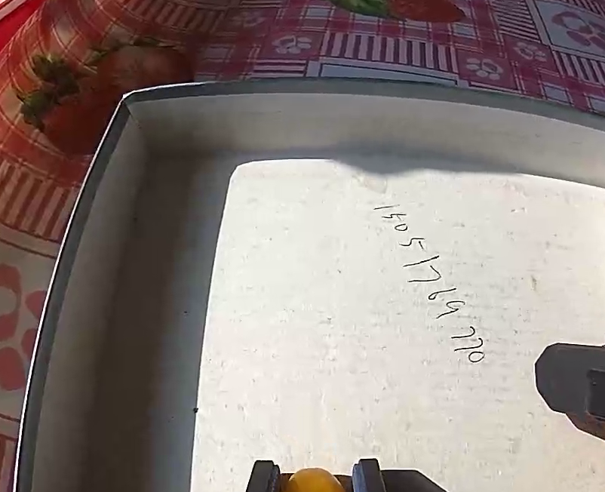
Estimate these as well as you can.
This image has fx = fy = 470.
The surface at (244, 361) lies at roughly 14 centimeters from the camera.
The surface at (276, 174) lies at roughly 17 centimeters from the camera.
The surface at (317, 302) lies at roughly 15 centimeters from the camera.
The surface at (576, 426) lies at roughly 12 centimeters from the camera.
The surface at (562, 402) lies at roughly 11 centimeters from the camera.
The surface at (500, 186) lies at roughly 17 centimeters from the camera.
